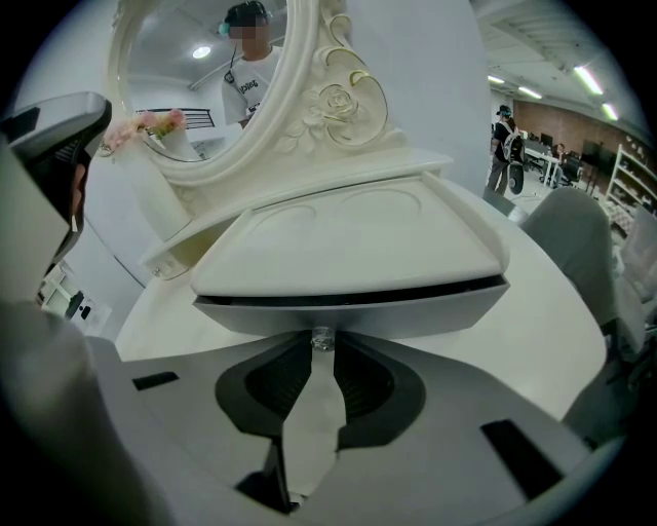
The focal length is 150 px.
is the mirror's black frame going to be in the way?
The mirror's frame is white or cream, not black.
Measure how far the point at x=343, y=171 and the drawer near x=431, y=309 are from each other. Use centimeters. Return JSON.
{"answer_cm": 19.3}
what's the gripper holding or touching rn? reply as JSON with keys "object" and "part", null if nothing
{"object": "drawer", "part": "knob"}
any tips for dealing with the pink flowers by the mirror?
Avoid bumping or crushing the petals.
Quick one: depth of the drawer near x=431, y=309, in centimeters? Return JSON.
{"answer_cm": 9.3}
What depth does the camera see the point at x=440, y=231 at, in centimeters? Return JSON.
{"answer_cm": 9.3}
